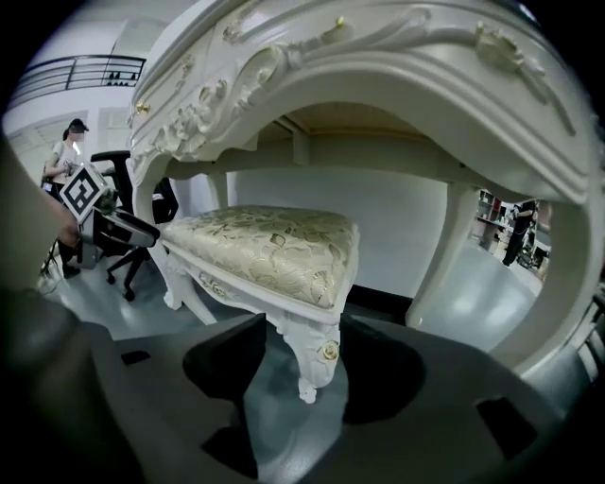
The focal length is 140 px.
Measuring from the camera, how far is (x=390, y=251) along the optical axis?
1.503ft

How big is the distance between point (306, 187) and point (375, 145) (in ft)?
0.878

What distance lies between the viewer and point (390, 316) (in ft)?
1.709

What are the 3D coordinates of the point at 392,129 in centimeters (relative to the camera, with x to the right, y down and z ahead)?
(20.6, -26.6, 23.7)

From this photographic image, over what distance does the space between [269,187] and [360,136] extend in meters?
0.386

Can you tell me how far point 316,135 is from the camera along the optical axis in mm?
350

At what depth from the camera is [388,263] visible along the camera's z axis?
47.7 centimetres

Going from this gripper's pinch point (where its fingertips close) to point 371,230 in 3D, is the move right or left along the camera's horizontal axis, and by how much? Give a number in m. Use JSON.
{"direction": "right", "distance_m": 0.248}

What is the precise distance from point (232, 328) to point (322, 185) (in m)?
0.491

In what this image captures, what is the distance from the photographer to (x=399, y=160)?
289mm

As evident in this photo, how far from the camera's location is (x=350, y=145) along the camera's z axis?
32.5 centimetres

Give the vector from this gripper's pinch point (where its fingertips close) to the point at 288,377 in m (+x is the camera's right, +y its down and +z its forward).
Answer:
(-0.031, 0.333, 0.224)

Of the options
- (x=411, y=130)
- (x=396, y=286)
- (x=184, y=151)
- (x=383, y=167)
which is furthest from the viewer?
(x=396, y=286)

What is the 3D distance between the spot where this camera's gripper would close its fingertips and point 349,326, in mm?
45

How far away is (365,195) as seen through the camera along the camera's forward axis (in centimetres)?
42.7

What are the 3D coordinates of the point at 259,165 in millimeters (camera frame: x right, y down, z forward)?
(-153, -291, 466)

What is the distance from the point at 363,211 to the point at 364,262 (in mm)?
193

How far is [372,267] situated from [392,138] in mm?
424

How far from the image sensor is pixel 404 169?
295mm

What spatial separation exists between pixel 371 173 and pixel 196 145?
0.449 meters

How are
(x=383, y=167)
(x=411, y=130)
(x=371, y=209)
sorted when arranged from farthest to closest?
(x=371, y=209) > (x=383, y=167) > (x=411, y=130)

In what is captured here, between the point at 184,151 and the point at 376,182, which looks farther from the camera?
the point at 376,182

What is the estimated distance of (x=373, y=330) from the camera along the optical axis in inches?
2.50

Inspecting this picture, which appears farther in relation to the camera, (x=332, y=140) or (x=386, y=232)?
(x=386, y=232)

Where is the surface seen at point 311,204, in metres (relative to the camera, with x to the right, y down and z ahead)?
(0.036, -0.154, 0.517)

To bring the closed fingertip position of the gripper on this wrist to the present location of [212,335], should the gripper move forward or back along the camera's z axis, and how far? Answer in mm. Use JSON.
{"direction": "back", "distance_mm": 50}

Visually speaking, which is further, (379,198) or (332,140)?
(379,198)
